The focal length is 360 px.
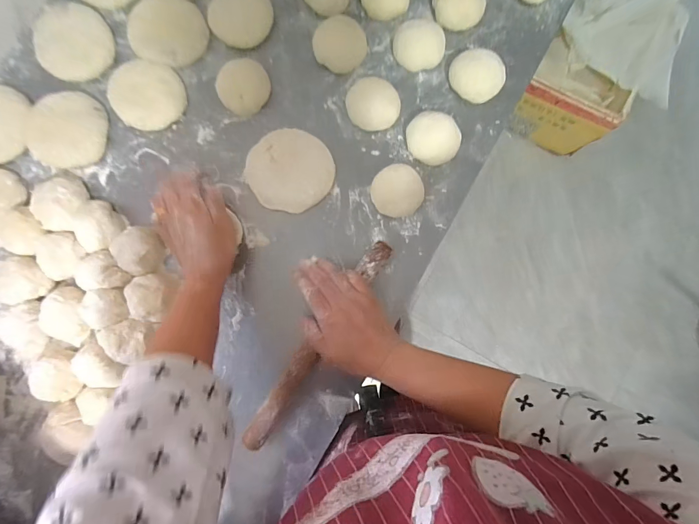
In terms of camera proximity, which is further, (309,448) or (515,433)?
(309,448)

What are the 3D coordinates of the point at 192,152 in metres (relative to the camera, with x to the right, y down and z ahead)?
(-0.202, -0.141, 0.461)

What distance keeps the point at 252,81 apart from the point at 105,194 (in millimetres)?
234

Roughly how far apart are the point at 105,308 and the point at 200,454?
24.0cm

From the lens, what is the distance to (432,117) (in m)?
0.445

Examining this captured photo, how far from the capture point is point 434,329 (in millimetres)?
1297

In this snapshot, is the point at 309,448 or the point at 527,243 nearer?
the point at 309,448

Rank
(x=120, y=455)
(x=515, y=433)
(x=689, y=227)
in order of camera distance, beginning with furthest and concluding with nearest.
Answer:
1. (x=689, y=227)
2. (x=515, y=433)
3. (x=120, y=455)

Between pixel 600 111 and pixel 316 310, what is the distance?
1140mm

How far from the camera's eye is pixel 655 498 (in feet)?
0.725

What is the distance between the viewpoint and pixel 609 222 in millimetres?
1344

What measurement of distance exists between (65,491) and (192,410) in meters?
0.085

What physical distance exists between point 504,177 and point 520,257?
0.292m

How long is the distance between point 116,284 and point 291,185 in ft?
0.782

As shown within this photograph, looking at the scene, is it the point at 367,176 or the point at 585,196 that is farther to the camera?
the point at 585,196

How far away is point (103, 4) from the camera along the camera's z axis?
464 millimetres

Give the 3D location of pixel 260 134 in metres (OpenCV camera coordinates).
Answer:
(-0.117, -0.167, 0.470)

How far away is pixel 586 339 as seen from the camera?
127.3cm

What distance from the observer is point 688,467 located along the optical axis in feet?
0.718

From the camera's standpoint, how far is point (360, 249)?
46.4 centimetres

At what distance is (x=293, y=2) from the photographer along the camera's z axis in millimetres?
481

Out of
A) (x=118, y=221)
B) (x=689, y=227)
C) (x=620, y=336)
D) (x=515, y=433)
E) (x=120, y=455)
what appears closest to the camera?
(x=120, y=455)

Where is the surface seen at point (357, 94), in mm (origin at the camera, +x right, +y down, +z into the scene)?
(10, -211, 450)
